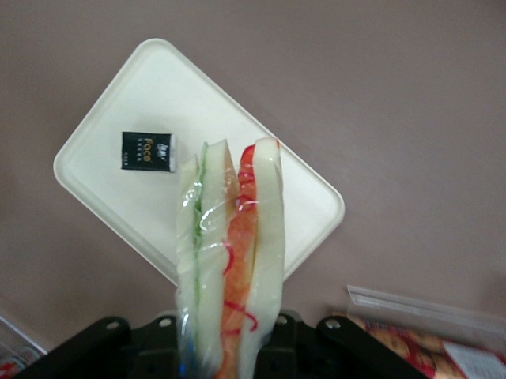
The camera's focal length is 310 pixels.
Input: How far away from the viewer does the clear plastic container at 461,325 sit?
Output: ~0.445 m
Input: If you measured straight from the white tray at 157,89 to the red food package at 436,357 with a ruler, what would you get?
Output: ~0.514 m
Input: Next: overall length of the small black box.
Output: ~0.075 m
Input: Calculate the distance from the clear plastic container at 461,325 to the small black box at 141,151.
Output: ~0.529 m
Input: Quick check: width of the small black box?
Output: ~0.052 m
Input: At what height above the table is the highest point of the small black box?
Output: ~0.032 m
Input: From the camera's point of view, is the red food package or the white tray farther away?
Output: The white tray
